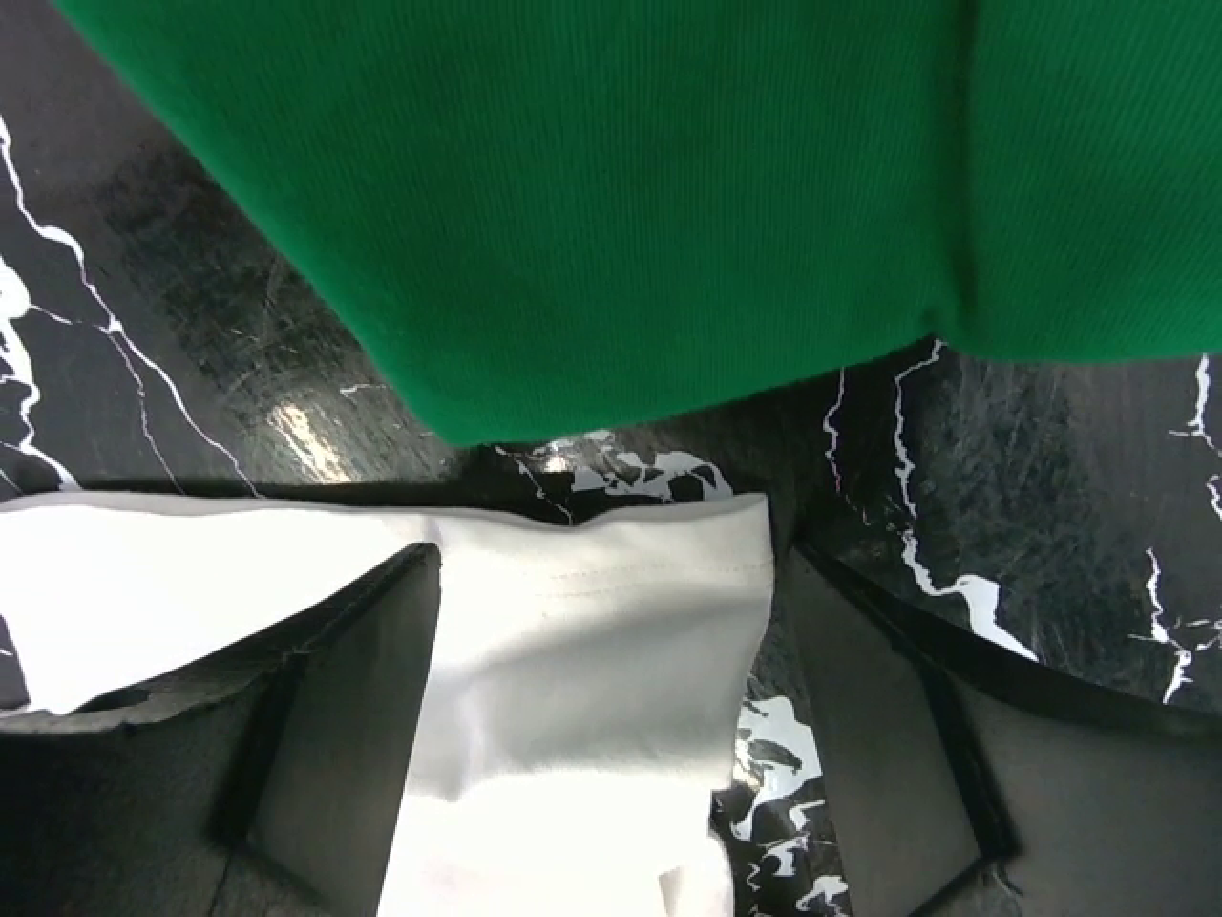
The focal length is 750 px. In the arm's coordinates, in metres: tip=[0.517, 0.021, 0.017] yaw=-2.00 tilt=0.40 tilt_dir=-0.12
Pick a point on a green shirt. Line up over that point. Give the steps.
Green shirt: pixel (669, 172)
Spot straight below the gripper: (610, 561)
Gap right in the picture ≈ 0.013 m
Gap up in the picture ≈ 0.077 m
Picture right, in the arm's axes = (cos(yaw), sin(yaw)) = (cos(-2.00), sin(-2.00)) = (-0.416, -0.909)
Picture up, in the arm's axes = (-sin(yaw), cos(yaw)) = (0.909, -0.416)
Move = gap right × picture right + gap up × picture up = 0.013 × (-0.416, -0.909) + 0.077 × (0.909, -0.416) = (0.065, -0.044) m
Target = tip + move = (0.517, 0.021) + (0.065, -0.044) = (0.582, -0.023) m
Distance to move = √(0.065² + (-0.044)²) = 0.078 m
Lined up to begin with (within 0.02 m)? 0.078 ≥ 0.02, so no
